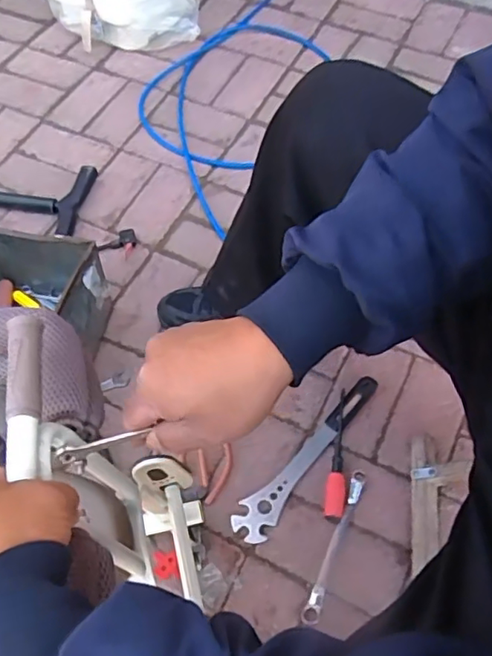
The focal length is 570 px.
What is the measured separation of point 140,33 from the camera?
4.337 ft

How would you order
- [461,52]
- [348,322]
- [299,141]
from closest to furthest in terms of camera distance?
[348,322], [299,141], [461,52]

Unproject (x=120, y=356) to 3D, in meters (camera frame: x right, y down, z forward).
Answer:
(-0.208, 0.049, 0.941)

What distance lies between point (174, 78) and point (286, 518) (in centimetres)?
98.3

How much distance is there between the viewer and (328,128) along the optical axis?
53.8 centimetres

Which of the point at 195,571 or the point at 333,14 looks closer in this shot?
the point at 195,571

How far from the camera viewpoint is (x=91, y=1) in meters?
1.283

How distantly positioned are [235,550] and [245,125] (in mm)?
865

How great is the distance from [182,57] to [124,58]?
5.31 inches

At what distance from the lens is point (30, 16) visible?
1.424 m

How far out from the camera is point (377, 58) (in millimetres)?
1374

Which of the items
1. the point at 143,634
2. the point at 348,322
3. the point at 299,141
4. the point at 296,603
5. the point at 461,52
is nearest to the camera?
the point at 143,634

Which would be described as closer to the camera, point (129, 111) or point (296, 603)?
point (296, 603)

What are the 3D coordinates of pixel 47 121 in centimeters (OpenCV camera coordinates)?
(-42.0, -43.6, 122.0)

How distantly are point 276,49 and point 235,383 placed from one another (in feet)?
3.944

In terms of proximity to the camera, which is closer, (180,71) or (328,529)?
(328,529)

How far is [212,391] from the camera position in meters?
0.361

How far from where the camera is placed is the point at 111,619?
223 millimetres

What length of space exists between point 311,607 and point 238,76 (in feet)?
3.617

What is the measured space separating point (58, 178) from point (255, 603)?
862mm

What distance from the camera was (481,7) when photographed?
143.5 cm

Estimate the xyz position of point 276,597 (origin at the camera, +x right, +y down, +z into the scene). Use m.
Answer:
(0.041, 0.363, 0.757)

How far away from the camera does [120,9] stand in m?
1.289
